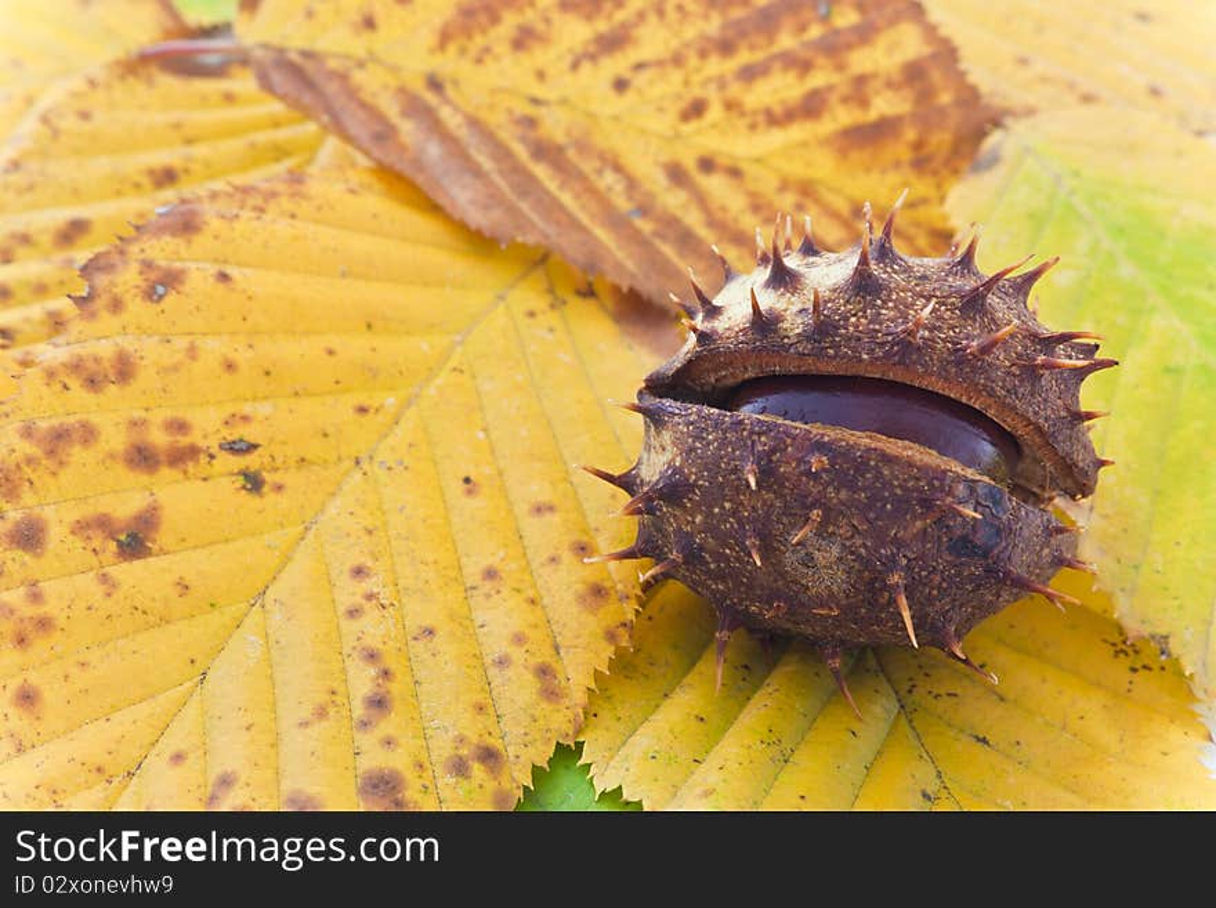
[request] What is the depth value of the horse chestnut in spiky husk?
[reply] Approx. 0.180 m.
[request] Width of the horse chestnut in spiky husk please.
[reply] Approx. 0.058 m.
